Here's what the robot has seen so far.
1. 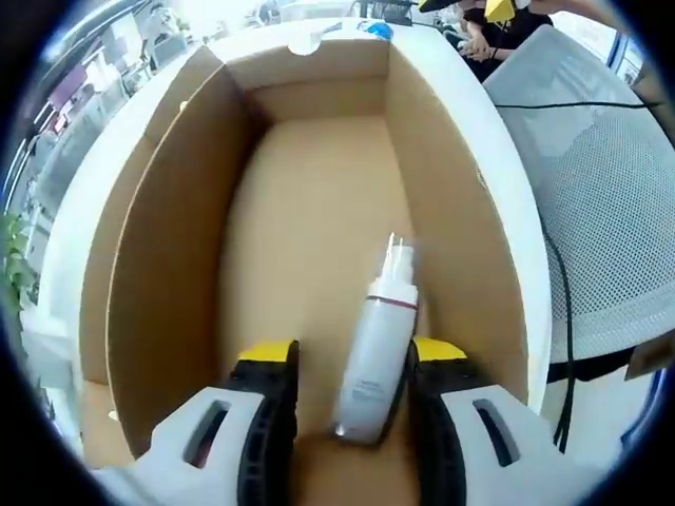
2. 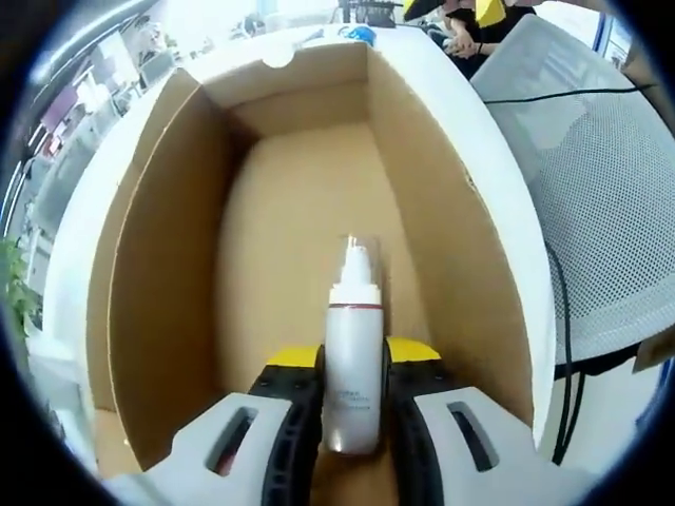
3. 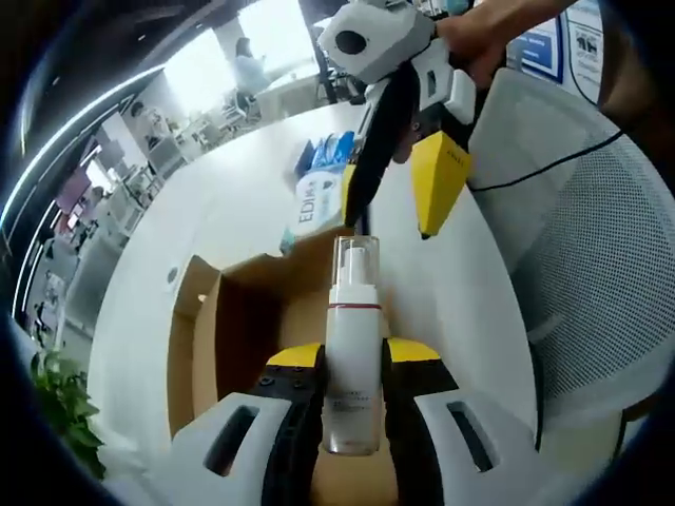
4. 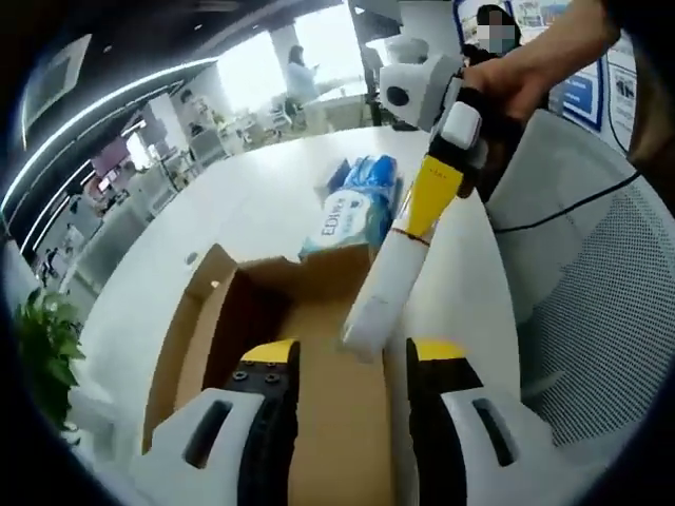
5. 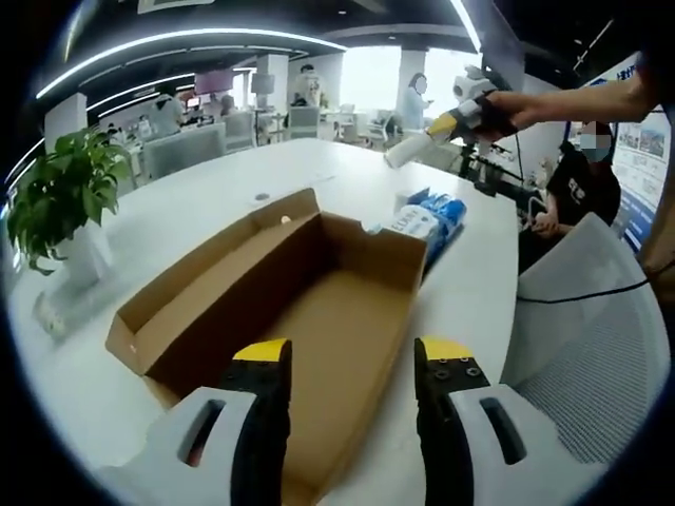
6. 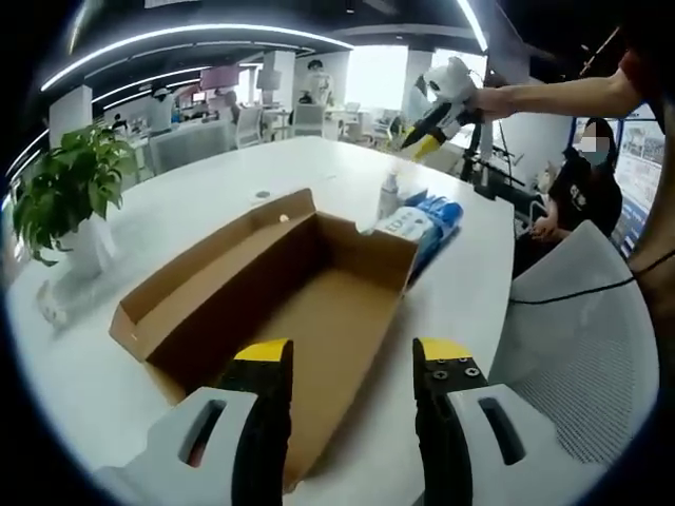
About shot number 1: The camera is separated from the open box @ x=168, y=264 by 95mm.
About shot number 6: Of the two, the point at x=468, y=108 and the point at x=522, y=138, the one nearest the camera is the point at x=468, y=108.
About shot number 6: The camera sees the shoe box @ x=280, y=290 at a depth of 286mm.
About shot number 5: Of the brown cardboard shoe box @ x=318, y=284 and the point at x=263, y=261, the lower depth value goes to the point at x=263, y=261.
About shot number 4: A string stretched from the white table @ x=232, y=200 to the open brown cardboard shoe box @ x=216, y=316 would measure 484mm.
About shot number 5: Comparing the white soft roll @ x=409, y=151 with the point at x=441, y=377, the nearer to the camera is the point at x=441, y=377.
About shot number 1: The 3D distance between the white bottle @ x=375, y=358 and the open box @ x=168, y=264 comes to 120mm.
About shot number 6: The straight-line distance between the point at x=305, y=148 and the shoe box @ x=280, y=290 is 884mm.
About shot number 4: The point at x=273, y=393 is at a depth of 63mm.
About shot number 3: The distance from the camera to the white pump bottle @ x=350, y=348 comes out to 97mm.
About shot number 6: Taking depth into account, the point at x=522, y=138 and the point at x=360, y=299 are 3995mm apart.
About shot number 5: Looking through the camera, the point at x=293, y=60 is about 4419mm away.
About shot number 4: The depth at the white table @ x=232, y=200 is 581mm.
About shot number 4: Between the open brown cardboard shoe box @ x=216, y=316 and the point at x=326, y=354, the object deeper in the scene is the point at x=326, y=354.
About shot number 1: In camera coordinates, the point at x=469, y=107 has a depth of 234mm.
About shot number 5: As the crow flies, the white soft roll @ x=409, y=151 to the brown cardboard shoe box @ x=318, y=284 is 235mm.
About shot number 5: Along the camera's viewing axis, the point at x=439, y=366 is 77mm out.
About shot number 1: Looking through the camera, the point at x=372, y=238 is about 156mm away.
